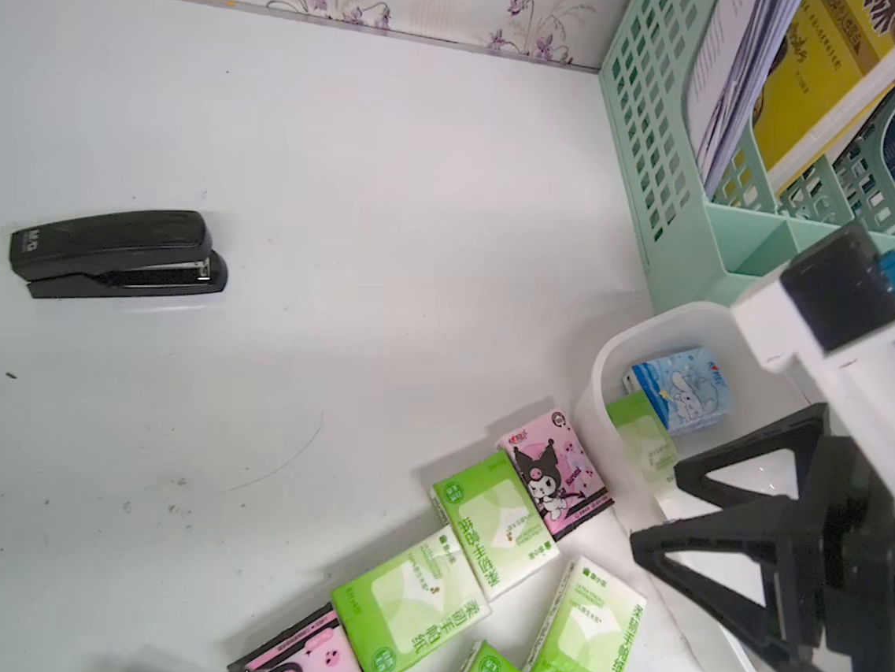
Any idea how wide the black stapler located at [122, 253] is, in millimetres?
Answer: Somewhere near 47 millimetres.
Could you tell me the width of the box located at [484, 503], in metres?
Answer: I'd estimate 0.051 metres.
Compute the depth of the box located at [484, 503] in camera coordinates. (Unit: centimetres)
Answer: 32.6 centimetres.
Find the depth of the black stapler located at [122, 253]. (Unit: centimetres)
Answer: Roughly 31.2 centimetres from the viewpoint.
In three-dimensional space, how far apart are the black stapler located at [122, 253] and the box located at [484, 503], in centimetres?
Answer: Somewhere around 25.5 centimetres.
